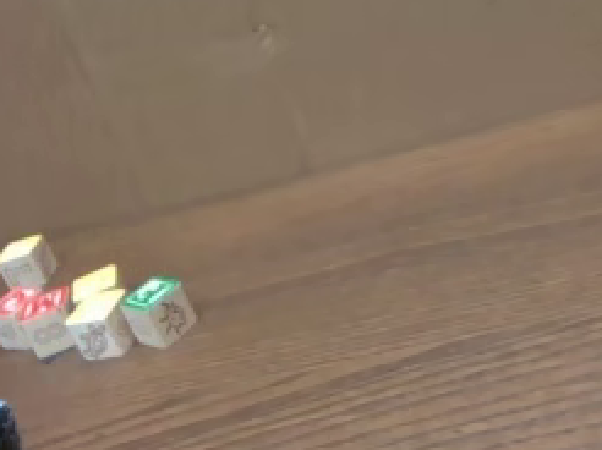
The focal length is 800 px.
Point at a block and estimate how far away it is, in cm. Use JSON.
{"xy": [160, 316], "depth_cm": 48.2}
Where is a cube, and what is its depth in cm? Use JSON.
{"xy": [101, 333], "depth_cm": 48.8}
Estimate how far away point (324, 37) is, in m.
0.618
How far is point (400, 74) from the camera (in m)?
0.628
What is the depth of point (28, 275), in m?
0.612
